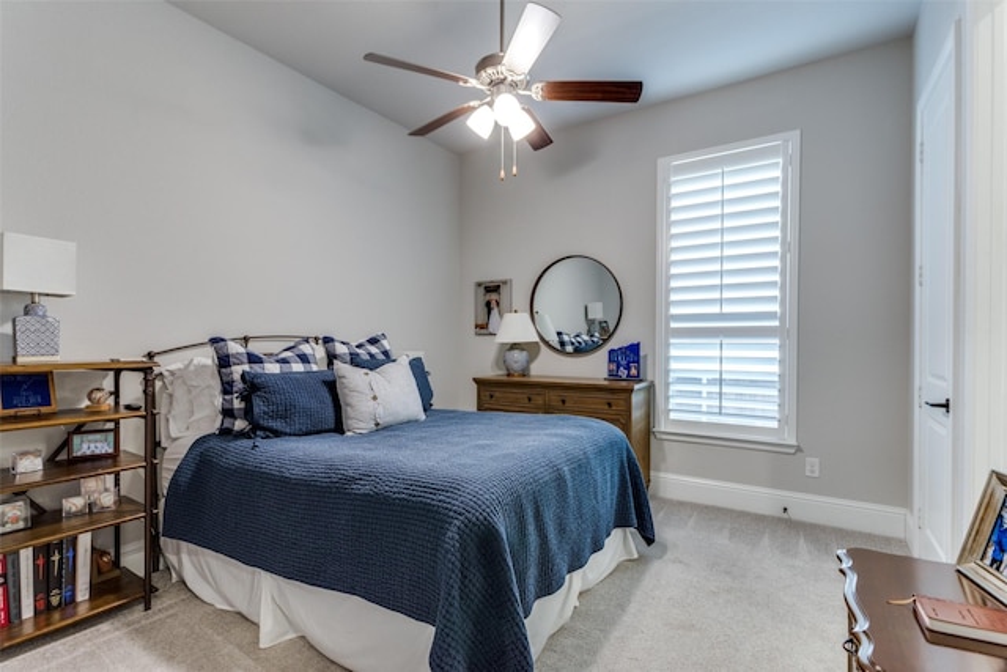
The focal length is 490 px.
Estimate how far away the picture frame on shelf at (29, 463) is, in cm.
197.1
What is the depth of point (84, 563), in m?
2.05
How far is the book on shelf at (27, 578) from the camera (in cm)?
189.5
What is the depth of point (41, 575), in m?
1.94
